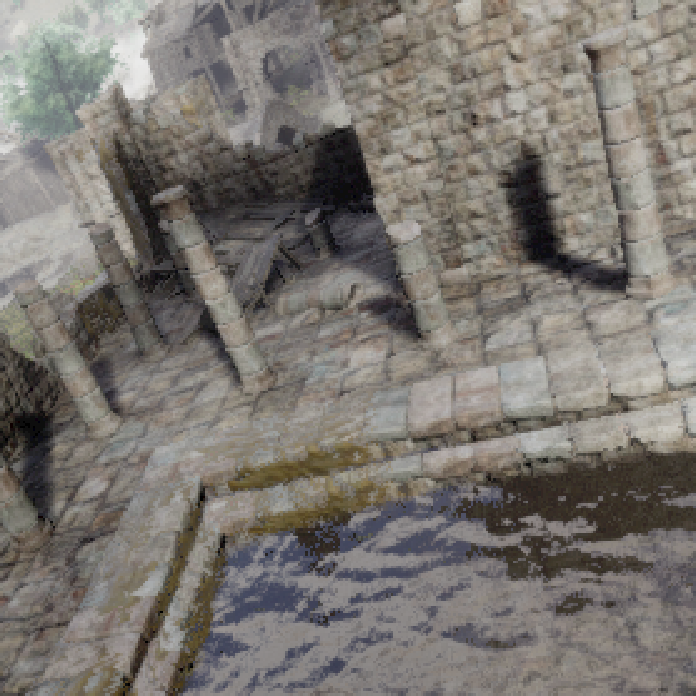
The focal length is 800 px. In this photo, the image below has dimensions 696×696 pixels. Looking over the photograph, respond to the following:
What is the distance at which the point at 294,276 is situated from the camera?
2049 cm

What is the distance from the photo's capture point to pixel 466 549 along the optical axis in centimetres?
964

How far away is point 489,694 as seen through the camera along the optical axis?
24.9ft

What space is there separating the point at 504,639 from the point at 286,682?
97.6 inches

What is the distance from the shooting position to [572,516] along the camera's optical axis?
9.61m

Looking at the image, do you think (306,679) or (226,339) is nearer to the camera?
(306,679)

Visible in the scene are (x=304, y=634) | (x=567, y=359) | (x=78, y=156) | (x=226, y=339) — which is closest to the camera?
(x=304, y=634)

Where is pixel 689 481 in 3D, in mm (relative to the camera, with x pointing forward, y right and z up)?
(9531, 3901, -1602)

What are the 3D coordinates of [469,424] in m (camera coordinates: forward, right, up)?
(11.40, 1.66, -1.13)

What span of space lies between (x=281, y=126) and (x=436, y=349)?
41.5 metres

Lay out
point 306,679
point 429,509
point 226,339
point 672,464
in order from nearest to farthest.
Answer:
point 306,679
point 672,464
point 429,509
point 226,339

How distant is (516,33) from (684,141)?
355 centimetres

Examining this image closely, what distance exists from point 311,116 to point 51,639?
52727 mm

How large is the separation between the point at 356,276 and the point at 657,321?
791 centimetres

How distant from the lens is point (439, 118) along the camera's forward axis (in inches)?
611

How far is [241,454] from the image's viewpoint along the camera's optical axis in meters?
12.4

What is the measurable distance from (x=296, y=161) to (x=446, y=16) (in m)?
11.7

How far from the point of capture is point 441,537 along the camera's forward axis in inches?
394

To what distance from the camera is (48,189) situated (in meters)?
76.4

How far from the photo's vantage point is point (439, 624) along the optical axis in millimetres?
8672

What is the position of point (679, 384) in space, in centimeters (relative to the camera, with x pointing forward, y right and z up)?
(1068, 418, -53)

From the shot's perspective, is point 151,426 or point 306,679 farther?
point 151,426

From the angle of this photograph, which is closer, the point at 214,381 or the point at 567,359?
the point at 567,359
